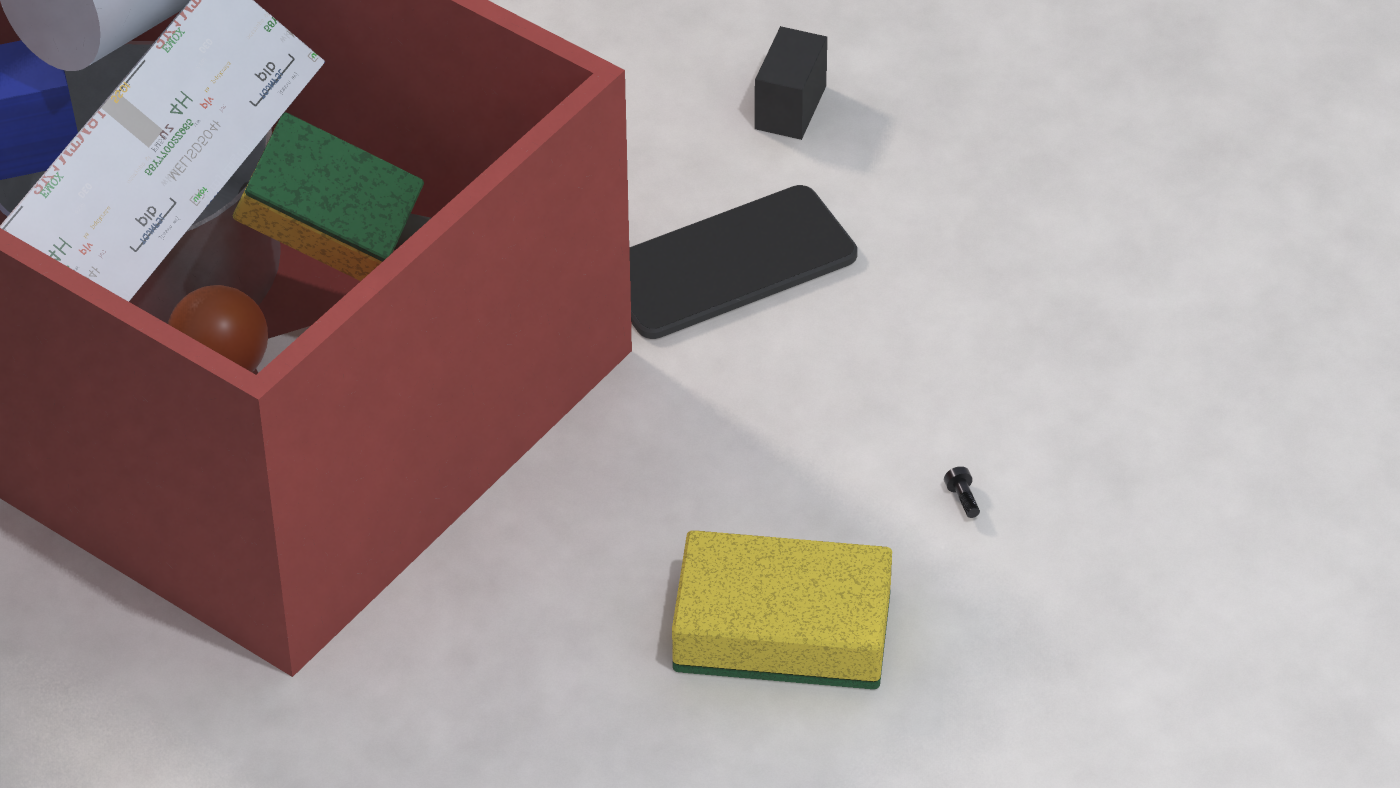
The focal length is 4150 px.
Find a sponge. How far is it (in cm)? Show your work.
Location: (328, 198)
Endpoints: (303, 252), (355, 146)
Apparent size = sqrt((355 - 303)^2 + (252 - 146)^2) = 118 px
Physical size: about 6.5 cm
Distance from the camera = focal length * physical size / apparent size = 4150 * 6.5 / 118 = 228.6 cm
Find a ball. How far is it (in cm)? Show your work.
Location: (224, 323)
Endpoints: (185, 296), (266, 343)
Apparent size = sqrt((266 - 185)^2 + (343 - 296)^2) = 94 px
Physical size: about 5.2 cm
Distance from the camera = focal length * physical size / apparent size = 4150 * 5.2 / 94 = 229.6 cm
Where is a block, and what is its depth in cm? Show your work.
Location: (790, 82)
Endpoints: (779, 134), (802, 31)
Apparent size = sqrt((802 - 779)^2 + (134 - 31)^2) = 106 px
Physical size: about 6.4 cm
Distance from the camera = focal length * physical size / apparent size = 4150 * 6.4 / 106 = 250.6 cm
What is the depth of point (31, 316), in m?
2.164
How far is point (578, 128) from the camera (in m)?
2.217
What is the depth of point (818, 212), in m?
2.457
